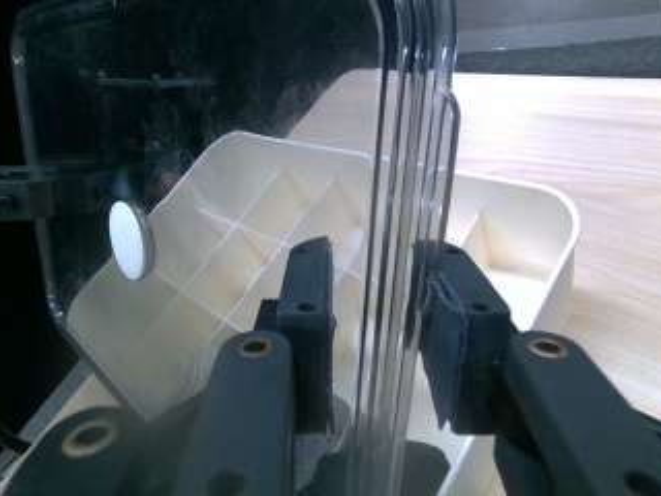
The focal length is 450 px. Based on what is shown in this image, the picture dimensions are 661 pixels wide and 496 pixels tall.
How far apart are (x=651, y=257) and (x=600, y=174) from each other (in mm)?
69

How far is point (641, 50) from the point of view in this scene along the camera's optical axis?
117.5cm

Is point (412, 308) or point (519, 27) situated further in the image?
point (519, 27)

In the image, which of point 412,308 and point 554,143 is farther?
point 554,143

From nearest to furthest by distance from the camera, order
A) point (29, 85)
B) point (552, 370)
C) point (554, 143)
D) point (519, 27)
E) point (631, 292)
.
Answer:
1. point (552, 370)
2. point (631, 292)
3. point (29, 85)
4. point (554, 143)
5. point (519, 27)

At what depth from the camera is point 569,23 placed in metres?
1.36

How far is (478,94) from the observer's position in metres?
0.39

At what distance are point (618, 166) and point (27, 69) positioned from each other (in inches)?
14.58

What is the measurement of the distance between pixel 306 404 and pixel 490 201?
19.0cm

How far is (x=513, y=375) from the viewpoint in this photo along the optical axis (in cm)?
6.7

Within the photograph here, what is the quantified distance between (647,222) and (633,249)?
0.02m

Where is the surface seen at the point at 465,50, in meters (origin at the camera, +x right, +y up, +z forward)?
(0.462, 0.672, 1.518)

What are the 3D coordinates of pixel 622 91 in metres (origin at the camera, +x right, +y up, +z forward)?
(0.211, 0.112, 0.319)

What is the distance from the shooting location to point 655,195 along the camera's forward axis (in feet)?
0.87

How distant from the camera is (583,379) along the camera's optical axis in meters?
0.06

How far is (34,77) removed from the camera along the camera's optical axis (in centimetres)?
26.6

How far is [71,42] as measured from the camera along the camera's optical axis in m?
0.25

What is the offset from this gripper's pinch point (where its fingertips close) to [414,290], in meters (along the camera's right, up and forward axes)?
(0.007, 0.000, -0.022)

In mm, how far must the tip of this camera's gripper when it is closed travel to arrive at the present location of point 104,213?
238

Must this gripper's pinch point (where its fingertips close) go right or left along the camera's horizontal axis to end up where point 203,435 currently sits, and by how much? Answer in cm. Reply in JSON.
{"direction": "left", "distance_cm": 2.5}

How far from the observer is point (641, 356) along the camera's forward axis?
8.66 inches

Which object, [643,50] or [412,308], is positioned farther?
[643,50]

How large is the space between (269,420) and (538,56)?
5.079 feet

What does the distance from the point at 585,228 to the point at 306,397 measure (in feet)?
0.84

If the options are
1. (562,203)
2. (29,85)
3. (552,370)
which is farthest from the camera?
(29,85)

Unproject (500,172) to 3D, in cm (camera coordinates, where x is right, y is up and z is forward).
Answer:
(12.4, 5.5, 32.6)

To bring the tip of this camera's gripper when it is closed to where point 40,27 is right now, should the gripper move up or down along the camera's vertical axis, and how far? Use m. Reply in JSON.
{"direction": "up", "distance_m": 0.133}
